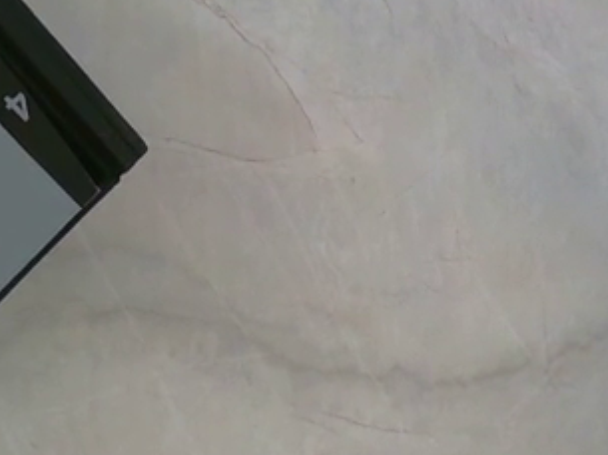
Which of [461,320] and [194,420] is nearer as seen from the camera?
[194,420]

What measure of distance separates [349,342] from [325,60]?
0.082 meters

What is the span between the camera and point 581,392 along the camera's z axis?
28.4cm

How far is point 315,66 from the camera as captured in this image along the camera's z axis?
0.233 meters

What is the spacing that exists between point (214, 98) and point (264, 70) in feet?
0.066

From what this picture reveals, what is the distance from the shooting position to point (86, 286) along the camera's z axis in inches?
6.90

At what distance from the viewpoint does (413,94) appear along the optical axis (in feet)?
0.843

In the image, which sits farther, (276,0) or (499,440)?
(499,440)

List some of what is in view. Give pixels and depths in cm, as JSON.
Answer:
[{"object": "table", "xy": [429, 218], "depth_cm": 25.1}]

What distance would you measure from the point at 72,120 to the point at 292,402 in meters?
0.102

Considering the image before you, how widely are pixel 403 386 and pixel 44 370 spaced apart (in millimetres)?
109

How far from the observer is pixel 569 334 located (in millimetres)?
285

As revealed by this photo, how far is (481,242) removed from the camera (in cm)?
26.5

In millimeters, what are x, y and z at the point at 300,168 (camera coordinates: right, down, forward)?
(-2, -16, 222)

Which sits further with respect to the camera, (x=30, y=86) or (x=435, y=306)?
(x=435, y=306)

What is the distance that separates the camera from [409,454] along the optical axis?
8.99 inches

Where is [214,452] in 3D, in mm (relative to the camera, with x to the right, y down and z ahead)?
(-22, 55, 188)

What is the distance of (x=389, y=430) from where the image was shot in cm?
22.5
